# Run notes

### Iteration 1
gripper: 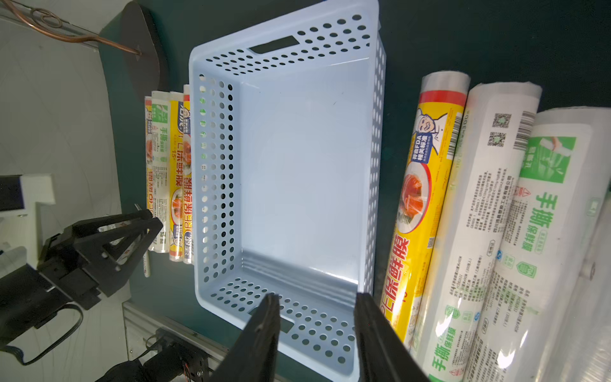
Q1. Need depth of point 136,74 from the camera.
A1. Point 136,74 sits about 0.489 m away.

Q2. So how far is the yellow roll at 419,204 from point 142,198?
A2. Approximately 0.634 m.

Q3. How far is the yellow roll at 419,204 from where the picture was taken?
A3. 0.206 m.

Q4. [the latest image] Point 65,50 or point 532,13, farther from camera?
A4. I'd go with point 65,50.

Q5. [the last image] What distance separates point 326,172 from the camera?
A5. 0.294 m.


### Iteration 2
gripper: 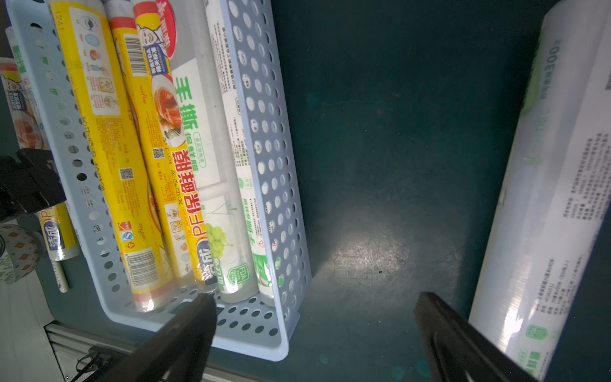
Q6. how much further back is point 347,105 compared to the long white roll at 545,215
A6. About 0.071 m further away.


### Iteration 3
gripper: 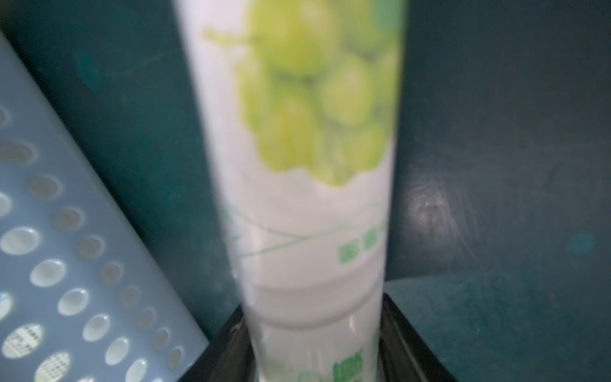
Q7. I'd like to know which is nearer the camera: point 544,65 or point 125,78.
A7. Point 544,65, it seems.

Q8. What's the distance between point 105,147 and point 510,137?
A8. roughly 0.176 m

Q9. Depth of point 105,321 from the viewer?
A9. Around 0.094 m.

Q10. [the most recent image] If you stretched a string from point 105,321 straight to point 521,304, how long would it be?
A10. They're about 0.187 m apart.

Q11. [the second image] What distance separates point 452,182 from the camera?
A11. Approximately 0.187 m.

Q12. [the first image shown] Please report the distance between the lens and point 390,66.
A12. 0.248 m from the camera.

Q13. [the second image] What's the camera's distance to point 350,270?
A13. Roughly 0.234 m.

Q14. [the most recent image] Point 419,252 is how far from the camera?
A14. 0.099 m.

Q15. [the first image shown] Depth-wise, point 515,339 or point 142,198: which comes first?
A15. That would be point 515,339.

